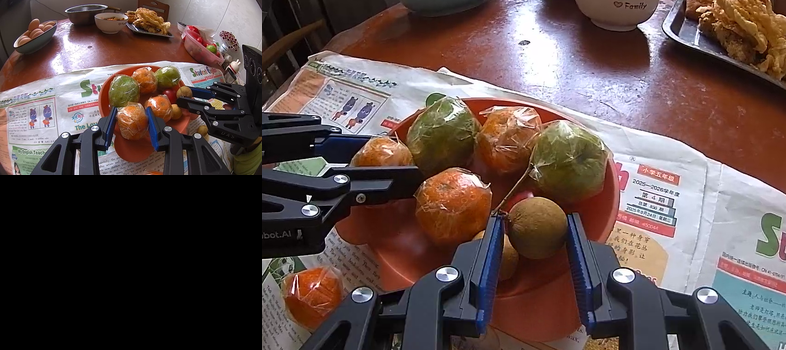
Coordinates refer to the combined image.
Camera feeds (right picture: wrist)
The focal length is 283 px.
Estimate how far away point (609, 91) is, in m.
0.24
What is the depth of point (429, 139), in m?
0.16
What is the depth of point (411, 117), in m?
0.19
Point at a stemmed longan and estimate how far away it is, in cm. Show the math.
Position in the image: (537, 228)
Endpoints: (534, 197), (539, 260)
Apparent size = sqrt((539 - 534)**2 + (260 - 197)**2) = 63 px
Actual size ~ 2.6 cm
Distance = focal length * actual size / apparent size = 283 * 2.6 / 63 = 11.7 cm
